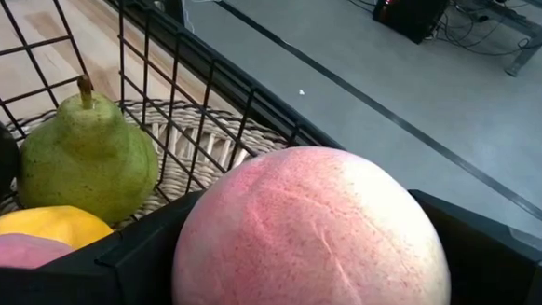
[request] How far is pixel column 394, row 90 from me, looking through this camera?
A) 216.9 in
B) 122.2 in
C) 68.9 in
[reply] C
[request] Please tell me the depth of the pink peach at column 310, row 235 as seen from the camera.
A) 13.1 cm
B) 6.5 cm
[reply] B
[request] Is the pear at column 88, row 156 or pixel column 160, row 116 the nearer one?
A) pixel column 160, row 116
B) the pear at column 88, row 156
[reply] B
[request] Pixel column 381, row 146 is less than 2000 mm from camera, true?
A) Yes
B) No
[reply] A
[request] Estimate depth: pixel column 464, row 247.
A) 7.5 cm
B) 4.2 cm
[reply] A
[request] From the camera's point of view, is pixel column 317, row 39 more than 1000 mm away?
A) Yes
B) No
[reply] A
